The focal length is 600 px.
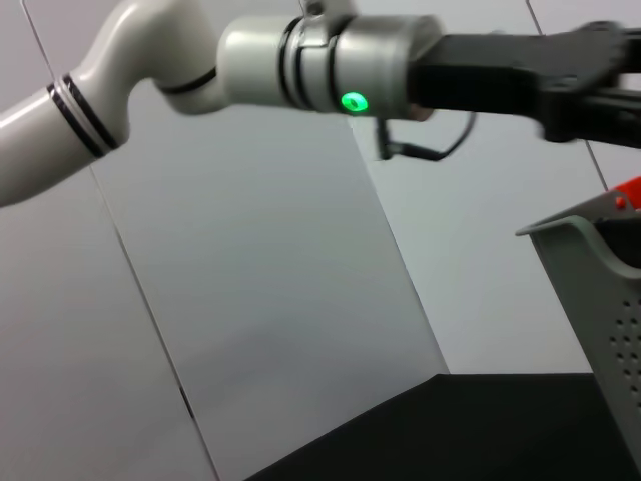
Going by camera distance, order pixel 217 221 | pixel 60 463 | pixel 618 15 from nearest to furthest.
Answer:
pixel 618 15 → pixel 60 463 → pixel 217 221

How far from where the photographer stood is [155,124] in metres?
0.825

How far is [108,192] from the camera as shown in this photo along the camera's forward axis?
781 millimetres

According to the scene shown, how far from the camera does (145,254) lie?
0.787 metres

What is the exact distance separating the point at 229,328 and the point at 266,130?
29.5 centimetres

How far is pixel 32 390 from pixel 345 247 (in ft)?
1.503

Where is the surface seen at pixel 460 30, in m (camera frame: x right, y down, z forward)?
(0.160, -0.256, 0.739)

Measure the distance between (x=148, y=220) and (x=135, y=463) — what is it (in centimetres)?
30.0

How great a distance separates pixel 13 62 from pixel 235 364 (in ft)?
1.553

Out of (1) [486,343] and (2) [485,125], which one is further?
(1) [486,343]

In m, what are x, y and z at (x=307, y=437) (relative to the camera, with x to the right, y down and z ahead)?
(-0.027, 0.271, 0.845)

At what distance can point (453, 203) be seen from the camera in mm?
843

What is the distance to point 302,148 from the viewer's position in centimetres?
92.1

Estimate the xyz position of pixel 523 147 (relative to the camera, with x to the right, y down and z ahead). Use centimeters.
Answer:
(22.9, -11.1, 71.5)

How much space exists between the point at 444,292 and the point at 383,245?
12.0cm

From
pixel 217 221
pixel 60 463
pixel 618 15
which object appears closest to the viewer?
pixel 618 15

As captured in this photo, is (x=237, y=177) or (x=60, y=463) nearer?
(x=60, y=463)

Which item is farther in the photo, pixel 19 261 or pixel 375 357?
pixel 375 357

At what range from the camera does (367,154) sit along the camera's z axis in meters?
0.964

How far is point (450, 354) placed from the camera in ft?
3.166

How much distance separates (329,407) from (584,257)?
0.592 metres

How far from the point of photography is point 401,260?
38.18 inches

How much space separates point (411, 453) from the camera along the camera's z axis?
2.278 feet
